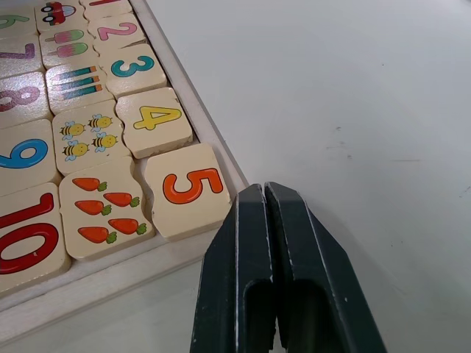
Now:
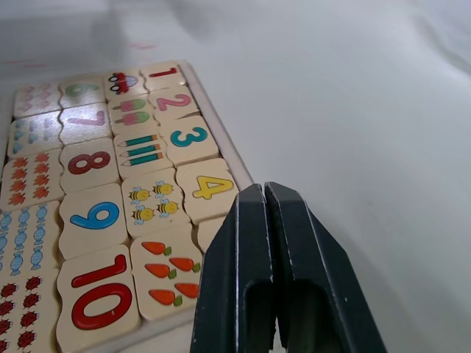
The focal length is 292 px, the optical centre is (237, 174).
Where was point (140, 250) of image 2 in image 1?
[71, 187]
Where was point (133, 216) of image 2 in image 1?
[64, 152]
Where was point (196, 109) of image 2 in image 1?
[143, 37]
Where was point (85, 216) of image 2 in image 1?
[7, 155]
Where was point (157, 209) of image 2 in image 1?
[93, 144]
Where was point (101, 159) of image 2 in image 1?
[29, 94]
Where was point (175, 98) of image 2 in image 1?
[119, 26]
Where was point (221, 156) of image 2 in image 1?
[169, 85]
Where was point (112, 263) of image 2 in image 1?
[37, 203]
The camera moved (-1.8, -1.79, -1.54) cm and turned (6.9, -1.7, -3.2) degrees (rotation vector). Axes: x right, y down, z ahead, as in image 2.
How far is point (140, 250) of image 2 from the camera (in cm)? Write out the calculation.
Same point in image 1: (71, 187)
Lens distortion: small
With the camera's turn undone = (71, 187) rotated by (-6.9, 1.7, 3.2) degrees = (79, 213)
Parallax in x = 79 - 140 = -61 px
Pixels from centre = 79 - 237 = -158 px
Depth = (focal length * move right - pixels from centre * move ahead) / parallax = (292 * (-1.8) - (-158) * (-1.54)) / (-61) = (-525.6 - 243.32) / (-61) = -768.92 / (-61) = 12.6 cm
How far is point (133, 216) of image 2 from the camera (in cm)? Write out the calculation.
Same point in image 1: (64, 152)
Lens distortion: small
With the camera's turn undone = (64, 152) rotated by (-6.9, 1.7, 3.2) degrees = (77, 178)
Parallax in x = 77 - 133 = -56 px
Pixels from centre = 77 - 237 = -160 px
Depth = (focal length * move right - pixels from centre * move ahead) / parallax = (292 * (-1.8) - (-160) * (-1.54)) / (-56) = (-525.6 - 246.4) / (-56) = -772 / (-56) = 13.8 cm
